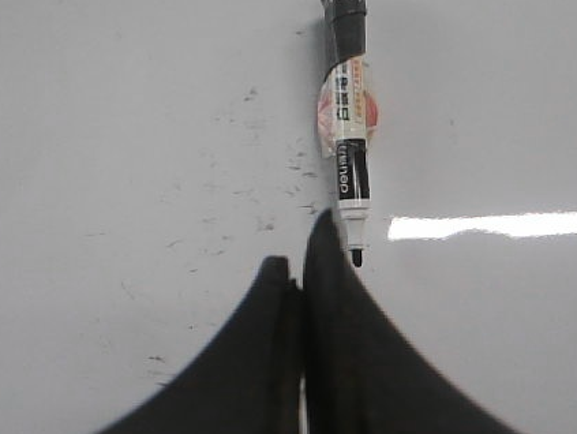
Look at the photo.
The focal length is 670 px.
In this picture, how far from the camera is the point at column 7, row 32? Give it in cm. In this image, the depth of the point at column 7, row 32 is roughly 35.1 centimeters.
In this picture, how far from the camera is the point at column 48, row 82? Give it in cm. In this image, the depth of the point at column 48, row 82 is roughly 34.7 centimeters.
In this picture, how far from the camera is the point at column 169, row 367? Give it in cm. In this image, the depth of the point at column 169, row 367 is roughly 33.3 centimeters.
